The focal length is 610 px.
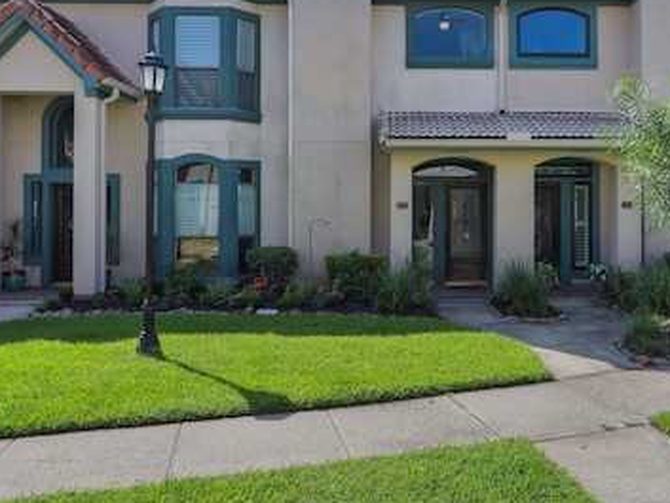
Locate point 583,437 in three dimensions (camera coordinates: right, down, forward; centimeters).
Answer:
(231, 171, 555)

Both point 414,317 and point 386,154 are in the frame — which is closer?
point 414,317

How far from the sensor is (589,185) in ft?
45.4

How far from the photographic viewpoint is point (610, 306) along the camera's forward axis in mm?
11548

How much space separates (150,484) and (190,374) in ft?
8.89

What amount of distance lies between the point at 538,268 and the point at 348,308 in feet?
12.8

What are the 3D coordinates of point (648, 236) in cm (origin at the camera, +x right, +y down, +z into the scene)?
(707, -33, 1298)

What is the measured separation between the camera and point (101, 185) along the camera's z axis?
1309 centimetres

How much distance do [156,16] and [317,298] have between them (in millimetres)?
7367

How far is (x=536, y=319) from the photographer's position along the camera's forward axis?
418 inches

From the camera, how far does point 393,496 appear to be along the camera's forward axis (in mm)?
4506

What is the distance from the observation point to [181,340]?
9.27 m

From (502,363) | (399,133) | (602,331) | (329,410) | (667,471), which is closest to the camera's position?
(667,471)

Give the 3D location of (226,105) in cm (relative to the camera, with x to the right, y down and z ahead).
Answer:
(-235, -325, 1354)

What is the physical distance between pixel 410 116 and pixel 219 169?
444cm

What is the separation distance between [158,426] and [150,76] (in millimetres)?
4724

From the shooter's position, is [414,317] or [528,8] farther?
[528,8]

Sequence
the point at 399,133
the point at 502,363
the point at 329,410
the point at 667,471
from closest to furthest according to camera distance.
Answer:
the point at 667,471 → the point at 329,410 → the point at 502,363 → the point at 399,133

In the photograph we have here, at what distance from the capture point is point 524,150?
12.5m

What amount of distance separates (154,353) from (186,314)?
3.00 metres

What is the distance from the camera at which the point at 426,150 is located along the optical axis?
1237cm

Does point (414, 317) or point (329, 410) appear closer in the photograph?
point (329, 410)

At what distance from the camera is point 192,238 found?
13.9 m
